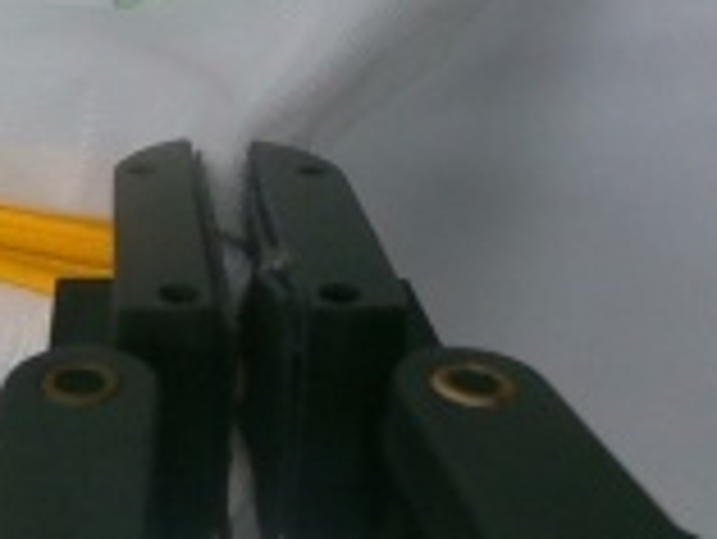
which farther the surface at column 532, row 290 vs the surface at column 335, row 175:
The surface at column 532, row 290
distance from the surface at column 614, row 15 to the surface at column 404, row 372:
12.8 centimetres
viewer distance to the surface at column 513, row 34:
19.0 centimetres
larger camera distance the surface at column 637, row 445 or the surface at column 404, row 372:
The surface at column 637, row 445
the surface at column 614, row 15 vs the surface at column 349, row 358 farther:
The surface at column 614, row 15
